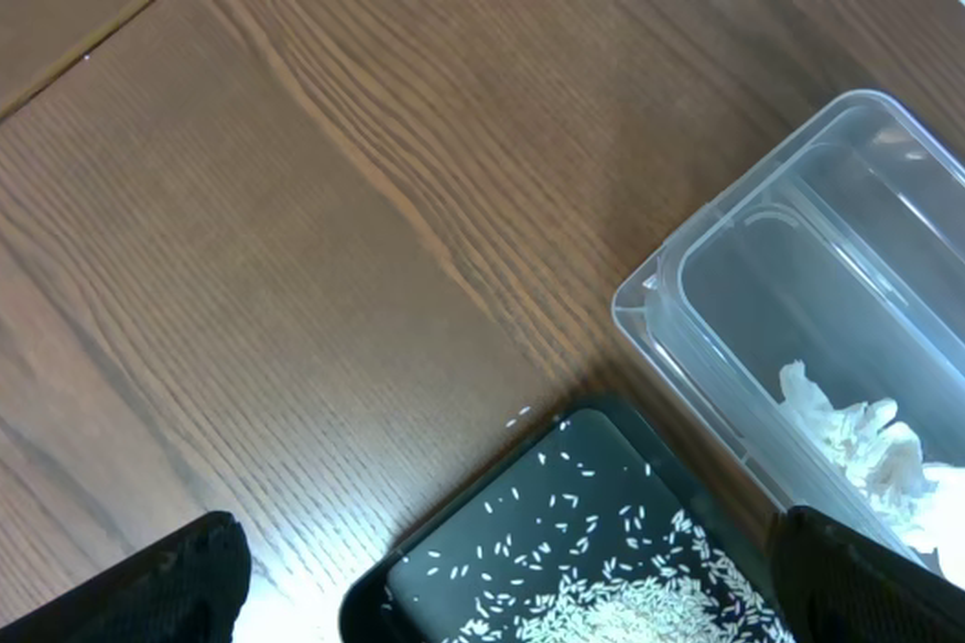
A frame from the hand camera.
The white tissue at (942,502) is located 305 millimeters from the end effector's fingertips.
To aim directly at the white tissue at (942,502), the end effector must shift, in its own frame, down.
